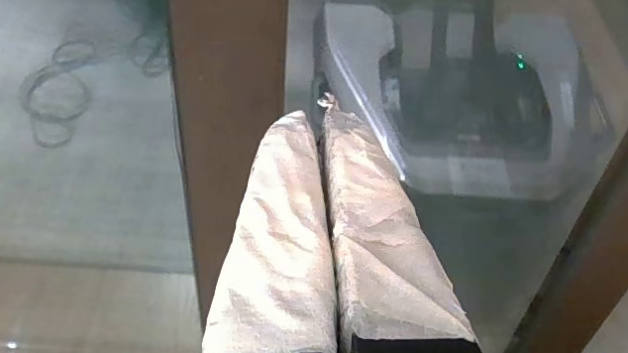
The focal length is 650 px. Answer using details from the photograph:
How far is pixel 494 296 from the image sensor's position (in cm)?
89.2

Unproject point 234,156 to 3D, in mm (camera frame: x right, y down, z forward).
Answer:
(-70, -17, 555)

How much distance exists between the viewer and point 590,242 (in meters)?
0.762

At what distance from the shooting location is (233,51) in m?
0.470

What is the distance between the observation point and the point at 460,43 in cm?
54.4

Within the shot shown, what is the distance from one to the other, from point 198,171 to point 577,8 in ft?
1.143

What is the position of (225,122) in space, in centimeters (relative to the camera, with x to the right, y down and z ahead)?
(-7.4, -4.4, 52.6)

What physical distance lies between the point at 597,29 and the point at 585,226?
271 mm

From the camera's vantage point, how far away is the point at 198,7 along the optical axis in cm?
44.1

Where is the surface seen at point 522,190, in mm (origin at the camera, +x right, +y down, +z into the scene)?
(224, 16, 721)

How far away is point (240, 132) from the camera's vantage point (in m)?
0.533

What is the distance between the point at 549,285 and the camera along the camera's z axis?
848 millimetres

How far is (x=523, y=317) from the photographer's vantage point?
92.2 centimetres

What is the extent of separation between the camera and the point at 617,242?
2.458 feet
